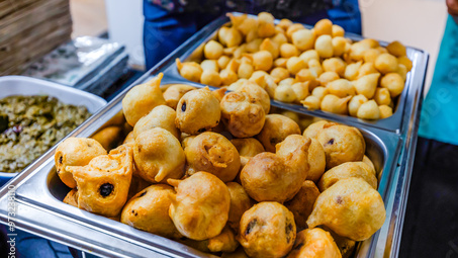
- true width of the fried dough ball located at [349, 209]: 6 cm
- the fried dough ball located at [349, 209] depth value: 45 cm
